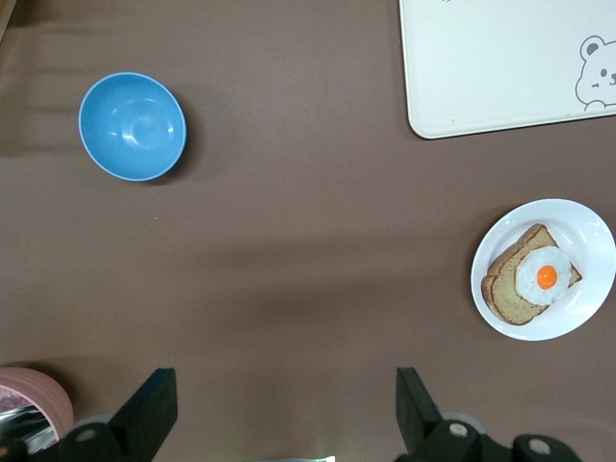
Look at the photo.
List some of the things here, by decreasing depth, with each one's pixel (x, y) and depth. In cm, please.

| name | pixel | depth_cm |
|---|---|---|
| white plate | [587, 240] | 55.8 |
| bread slice | [500, 293] | 54.2 |
| pink cup | [37, 387] | 53.9 |
| fried egg | [543, 277] | 53.0 |
| white bear tray | [475, 65] | 52.0 |
| blue bowl | [131, 125] | 51.1 |

